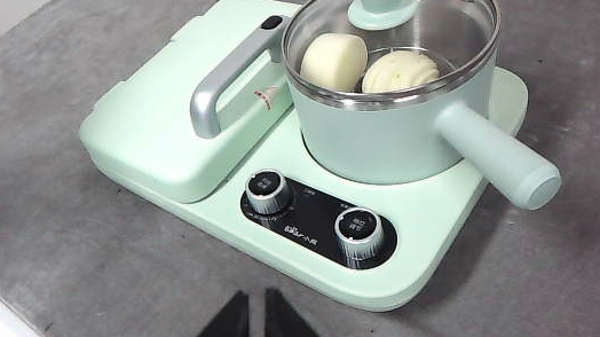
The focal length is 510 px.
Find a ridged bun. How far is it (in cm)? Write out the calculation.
Pixel: (402, 71)
Edge pixels: (363, 76), (436, 64)
Apparent span = √((436 − 363)² + (76 − 64)²) = 74 px
Real span ≈ 5.4 cm
Distance = focal length × real span ÷ apparent span = 510 × 5.4 ÷ 74 = 37.2 cm
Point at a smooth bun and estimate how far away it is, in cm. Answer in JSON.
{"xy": [333, 61], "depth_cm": 41.1}
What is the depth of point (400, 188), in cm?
39.6
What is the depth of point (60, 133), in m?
0.65
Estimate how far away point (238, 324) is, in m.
0.10
